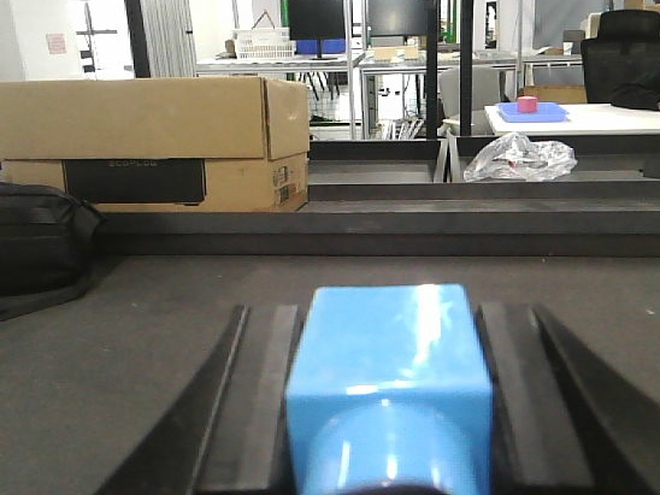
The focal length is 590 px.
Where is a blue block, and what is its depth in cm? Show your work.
Location: (388, 382)
Edge pixels: (286, 389), (493, 389)
Span in pixels = 493 - 286 = 207 px
Physical span: about 2.8 cm
Depth = focal length * physical span / span in pixels = 590 * 2.8 / 207 = 8.0 cm
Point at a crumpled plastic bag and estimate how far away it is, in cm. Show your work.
Location: (519, 158)
Edge pixels: (475, 157), (575, 157)
Span in pixels = 575 - 475 = 100 px
Physical span: about 26.1 cm
Depth = focal length * physical span / span in pixels = 590 * 26.1 / 100 = 154.0 cm
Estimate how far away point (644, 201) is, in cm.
111.8
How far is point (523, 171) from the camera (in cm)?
156.3
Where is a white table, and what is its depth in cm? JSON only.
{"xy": [601, 119], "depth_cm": 206.9}
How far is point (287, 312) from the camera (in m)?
0.105
